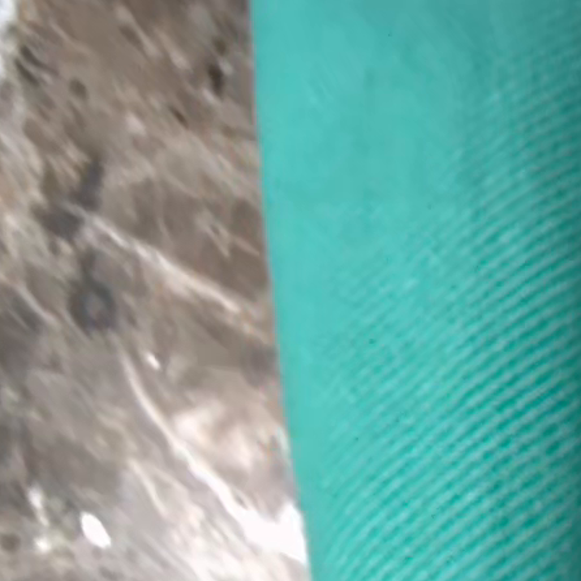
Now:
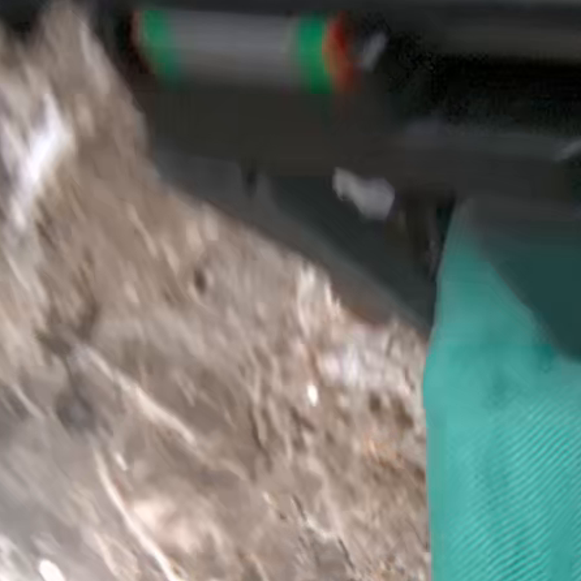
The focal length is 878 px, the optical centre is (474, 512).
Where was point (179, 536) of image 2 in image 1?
[235, 449]
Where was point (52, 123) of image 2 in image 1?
out of view
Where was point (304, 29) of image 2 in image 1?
out of view
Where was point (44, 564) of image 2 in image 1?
[85, 518]
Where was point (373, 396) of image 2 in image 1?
hidden
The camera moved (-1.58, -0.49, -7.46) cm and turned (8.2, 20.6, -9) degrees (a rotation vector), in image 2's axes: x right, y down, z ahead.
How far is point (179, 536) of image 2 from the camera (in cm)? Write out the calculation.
Match in image 1: (235, 449)
Lens distortion: small
With the camera's turn undone = (235, 449) rotated by (-8.2, -20.6, 9) degrees = (-151, 504)
Disparity in x = -151 - 179 = -330 px
Pixels from centre = -151 - 474 = -625 px
Depth = (focal length * move right - pixels from centre * move ahead) / disparity = (878 * (-1.58) - (-625) * (-7.46)) / (-330) = (-1387.24 - 4662.5) / (-330) = -6049.74 / (-330) = 18.3 cm
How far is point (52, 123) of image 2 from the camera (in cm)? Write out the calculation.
Match in image 1: out of view, so can't triangulate
Depth ≈ 19.9 cm
